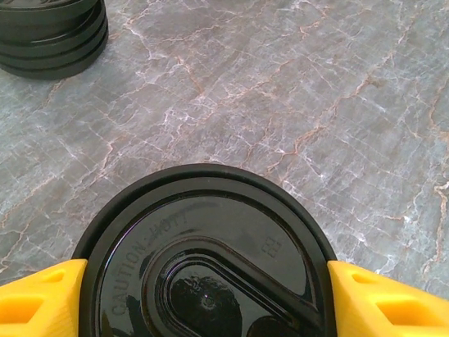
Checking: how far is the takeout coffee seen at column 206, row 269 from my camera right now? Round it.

Maybe 0.09m.

